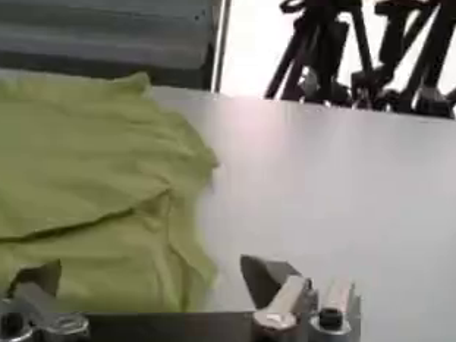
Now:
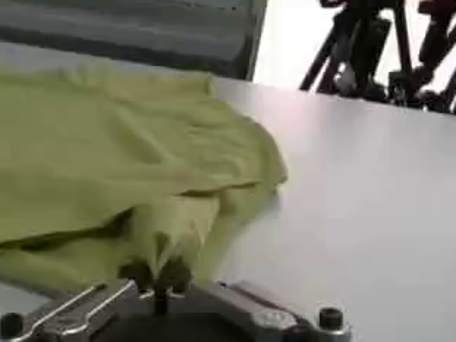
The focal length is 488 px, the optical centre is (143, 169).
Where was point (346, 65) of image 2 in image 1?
[309, 68]
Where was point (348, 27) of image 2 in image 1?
[309, 31]
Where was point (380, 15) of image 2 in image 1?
[338, 18]
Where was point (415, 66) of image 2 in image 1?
[376, 66]
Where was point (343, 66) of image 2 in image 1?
[307, 70]
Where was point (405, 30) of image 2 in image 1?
[363, 31]
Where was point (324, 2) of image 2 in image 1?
[285, 7]
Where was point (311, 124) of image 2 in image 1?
[269, 129]
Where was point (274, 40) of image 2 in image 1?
[239, 47]
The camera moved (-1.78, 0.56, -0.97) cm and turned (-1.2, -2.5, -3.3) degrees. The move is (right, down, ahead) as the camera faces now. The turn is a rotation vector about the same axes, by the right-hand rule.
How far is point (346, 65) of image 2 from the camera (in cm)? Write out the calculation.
Match in image 1: (309, 68)
Lens distortion: small
Without the rotation = (309, 68) rotated by (1.2, 2.5, 3.3) degrees = (340, 66)
Parallax in x = 340 - 346 = -6 px, too small to triangulate
Depth by eye ≈ 103.3 cm
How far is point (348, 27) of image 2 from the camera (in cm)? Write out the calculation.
Match in image 1: (309, 31)
Lens distortion: small
Without the rotation = (309, 31) rotated by (1.2, 2.5, 3.3) degrees = (342, 28)
Parallax in x = 342 - 348 = -6 px, too small to triangulate
Depth by eye ≈ 103.9 cm
